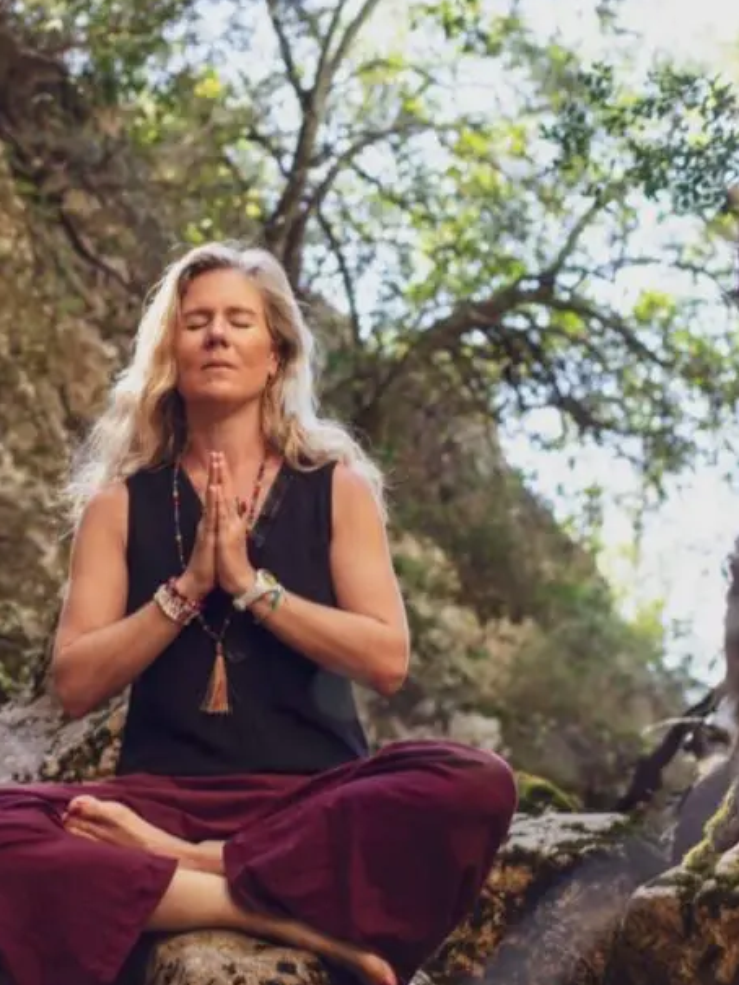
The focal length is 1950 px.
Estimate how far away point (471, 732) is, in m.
9.36
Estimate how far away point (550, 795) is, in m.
6.14
